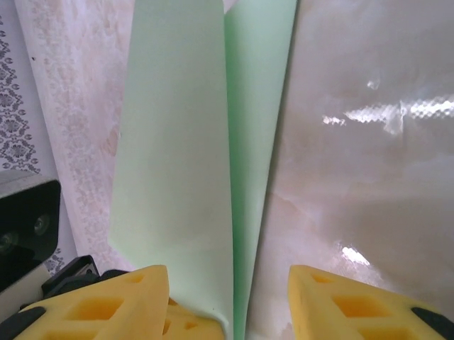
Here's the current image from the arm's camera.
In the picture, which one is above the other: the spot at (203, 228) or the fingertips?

In the picture, the spot at (203, 228) is above the fingertips.

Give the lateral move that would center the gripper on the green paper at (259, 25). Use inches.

About 0.5 inches right, I think.

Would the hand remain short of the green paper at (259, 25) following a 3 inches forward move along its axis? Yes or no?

no

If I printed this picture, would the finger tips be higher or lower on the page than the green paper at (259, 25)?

In the picture, the finger tips appear lower than the green paper at (259, 25).

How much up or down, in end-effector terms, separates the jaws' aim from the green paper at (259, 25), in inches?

Estimate: 3.0 inches up.

